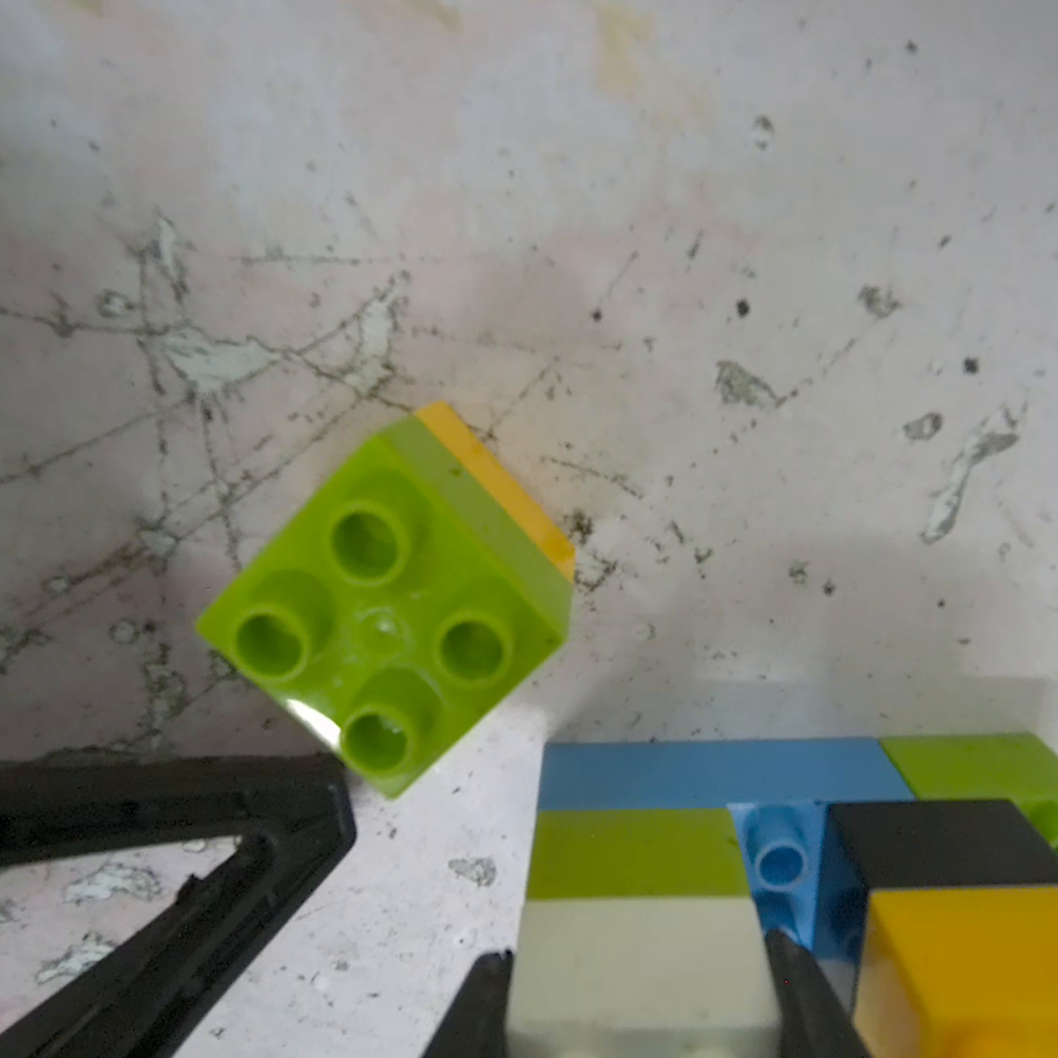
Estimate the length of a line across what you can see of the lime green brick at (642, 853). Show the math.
True size: about 3.0 cm
Edge pixels: (531, 855), (739, 853)
Apparent size = sqrt((739 - 531)^2 + (855 - 853)^2) = 208 px
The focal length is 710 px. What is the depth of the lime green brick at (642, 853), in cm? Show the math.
Depth = focal length * true size / apparent size = 710 * 3.0 / 208 = 10.2 cm
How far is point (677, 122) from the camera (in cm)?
10.4
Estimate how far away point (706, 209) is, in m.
0.108
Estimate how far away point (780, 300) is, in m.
0.112
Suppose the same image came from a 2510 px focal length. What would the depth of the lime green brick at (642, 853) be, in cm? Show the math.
Depth = focal length * true size / apparent size = 2510 * 3.0 / 208 = 36.2 cm
